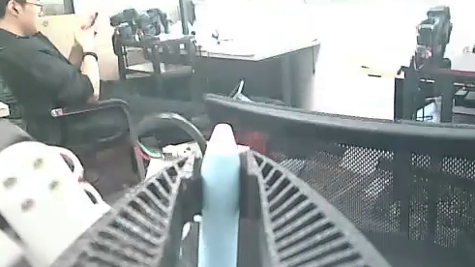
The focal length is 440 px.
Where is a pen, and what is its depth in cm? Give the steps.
Pixel: (221, 247)
Endpoints: (200, 224), (238, 225)
Size in the image = sqrt((238 - 200)^2 + (225 - 224)^2) = 38 px
Actual size: about 1.1 cm
Depth = focal length * actual size / size in the image = 440 * 1.1 / 38 = 12.7 cm
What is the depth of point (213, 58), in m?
2.81
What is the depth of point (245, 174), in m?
0.12
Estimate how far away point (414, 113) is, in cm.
144.4
